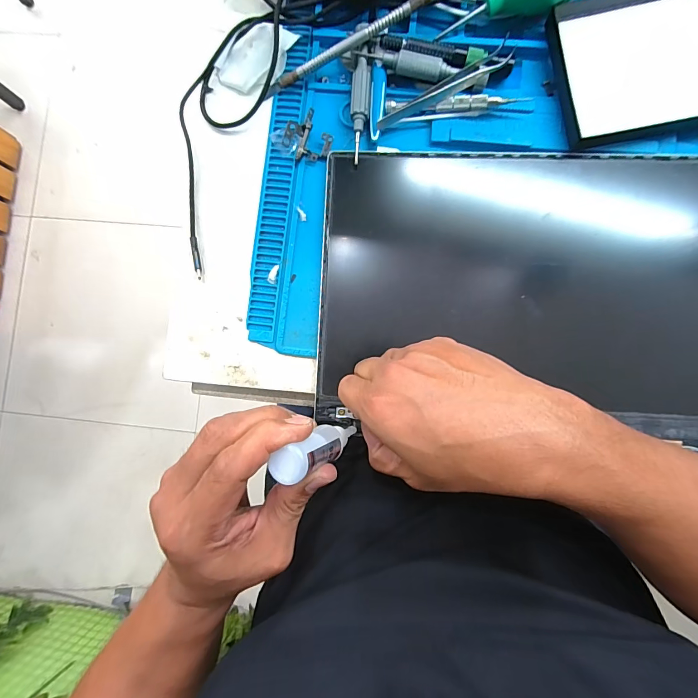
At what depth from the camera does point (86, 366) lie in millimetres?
1112

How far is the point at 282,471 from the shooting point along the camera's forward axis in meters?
0.198

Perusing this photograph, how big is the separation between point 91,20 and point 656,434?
192.7cm

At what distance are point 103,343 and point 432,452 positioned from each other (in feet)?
4.004

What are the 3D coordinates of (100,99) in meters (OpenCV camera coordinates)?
(-0.786, -0.789, 1.139)

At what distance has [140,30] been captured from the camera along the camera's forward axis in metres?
1.247

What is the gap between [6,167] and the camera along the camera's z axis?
3.570 feet

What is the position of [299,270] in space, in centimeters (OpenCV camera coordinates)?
(-4.1, -6.5, 30.0)

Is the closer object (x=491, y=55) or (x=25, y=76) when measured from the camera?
(x=491, y=55)

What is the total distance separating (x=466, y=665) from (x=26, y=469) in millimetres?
1427

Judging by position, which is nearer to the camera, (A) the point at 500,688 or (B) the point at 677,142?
(A) the point at 500,688

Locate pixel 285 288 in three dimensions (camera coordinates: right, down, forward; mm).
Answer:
(-52, -50, 297)

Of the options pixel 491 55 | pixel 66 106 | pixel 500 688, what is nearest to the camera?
pixel 500 688

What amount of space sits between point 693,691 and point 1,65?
1.872 meters

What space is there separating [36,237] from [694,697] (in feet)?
5.127

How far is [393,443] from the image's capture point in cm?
20.3

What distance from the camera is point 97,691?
26.3 centimetres

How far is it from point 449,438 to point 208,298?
22.5 cm

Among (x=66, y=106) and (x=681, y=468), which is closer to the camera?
(x=681, y=468)

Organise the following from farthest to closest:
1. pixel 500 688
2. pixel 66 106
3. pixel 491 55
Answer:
pixel 66 106 > pixel 491 55 > pixel 500 688

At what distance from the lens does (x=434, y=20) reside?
303 mm

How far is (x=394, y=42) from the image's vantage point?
11.25 inches

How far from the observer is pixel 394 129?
304 millimetres
